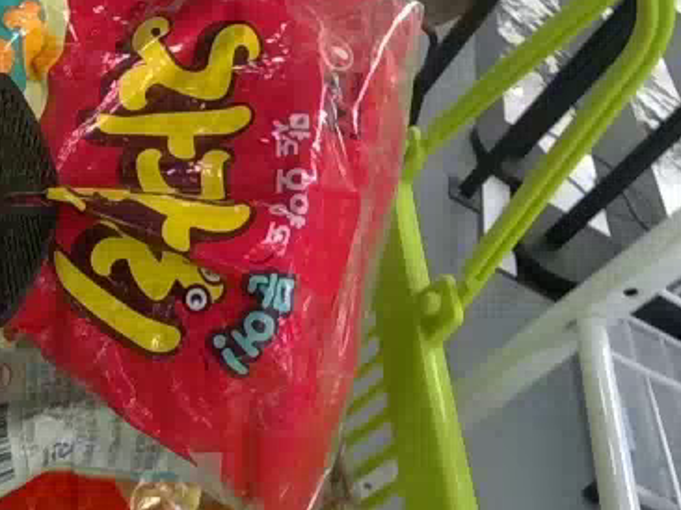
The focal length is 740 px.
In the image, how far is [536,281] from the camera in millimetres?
2024

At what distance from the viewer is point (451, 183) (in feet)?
6.953

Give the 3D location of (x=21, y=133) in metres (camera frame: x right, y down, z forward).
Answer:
(-0.068, -0.026, 0.151)

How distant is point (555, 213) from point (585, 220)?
0.222m

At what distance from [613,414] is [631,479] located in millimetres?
26

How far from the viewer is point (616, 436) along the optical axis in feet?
0.866

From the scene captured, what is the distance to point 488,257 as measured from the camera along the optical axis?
271 millimetres

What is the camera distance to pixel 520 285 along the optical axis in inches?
77.97

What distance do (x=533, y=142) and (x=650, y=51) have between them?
6.399ft

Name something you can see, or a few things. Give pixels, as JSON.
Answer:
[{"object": "red snack bag", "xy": [324, 200]}]

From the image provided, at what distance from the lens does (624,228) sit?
2.459 meters

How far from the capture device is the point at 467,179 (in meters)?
2.094

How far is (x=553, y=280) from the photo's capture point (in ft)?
6.588

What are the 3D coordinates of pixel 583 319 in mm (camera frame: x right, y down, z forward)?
(96, 25, 300)
